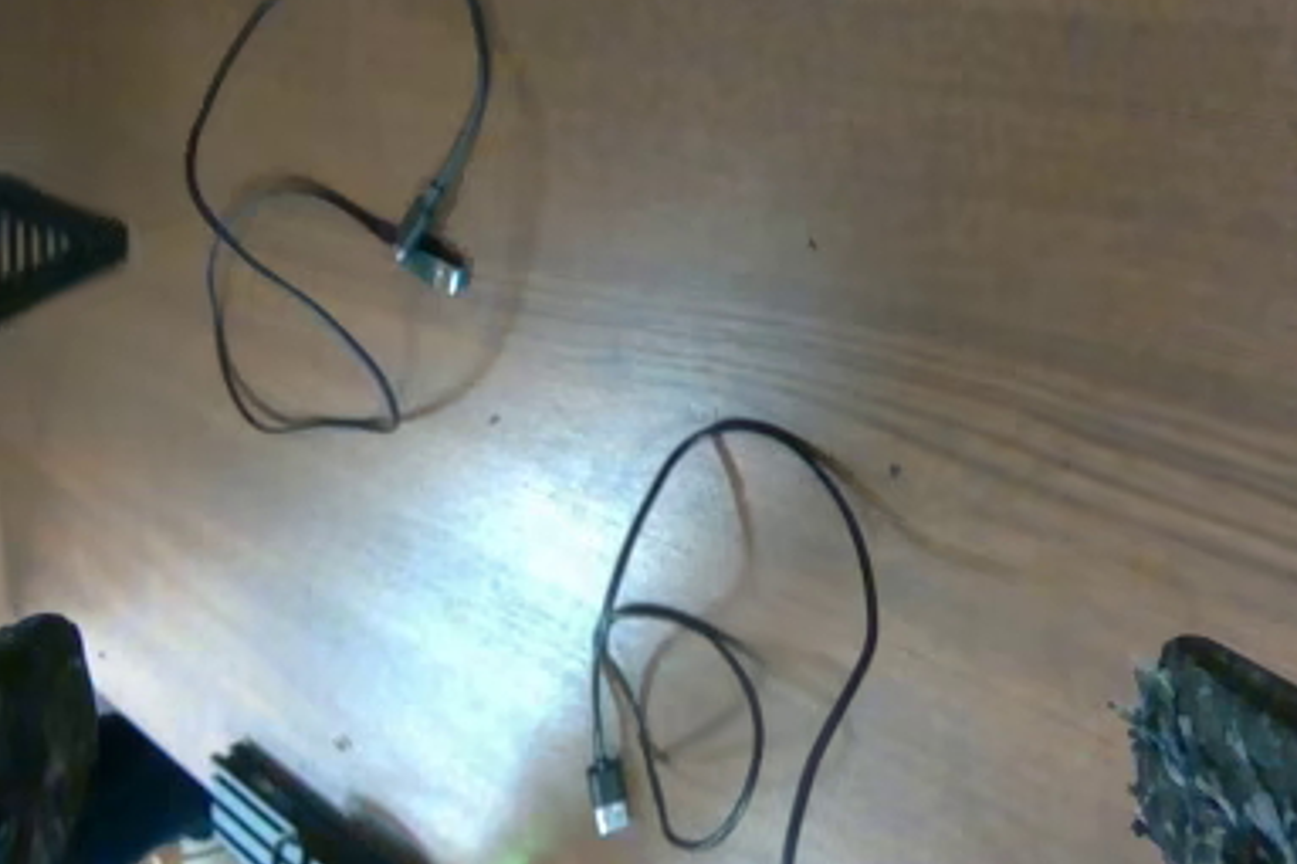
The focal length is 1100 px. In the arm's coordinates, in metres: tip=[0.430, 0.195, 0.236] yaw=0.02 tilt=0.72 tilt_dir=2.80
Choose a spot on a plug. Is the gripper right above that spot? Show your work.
Plug: at (611, 791)
Where the gripper would land: (1236, 277)
Error right in the picture ≈ -0.211 m
Error up in the picture ≈ -0.247 m
Picture right, in the arm's axes = (cos(yaw), sin(yaw)) = (cos(0.02), sin(0.02)) = (1.000, 0.020)
Picture up, in the arm's axes = (-sin(yaw), cos(yaw)) = (-0.020, 1.000)
Move = error right * picture right + error up * picture up = -0.211 * (1.000, 0.020) + (-0.247) * (-0.020, 1.000) = (-0.206, -0.251) m
Goal = tip + move = (0.430, 0.195) + (-0.206, -0.251) = (0.224, -0.056) m
Distance to move = sqrt((-0.206)^2 + (-0.251)^2) = 0.325 m
Lined up (within 0.02 m)? 0.325 >= 0.02, so no
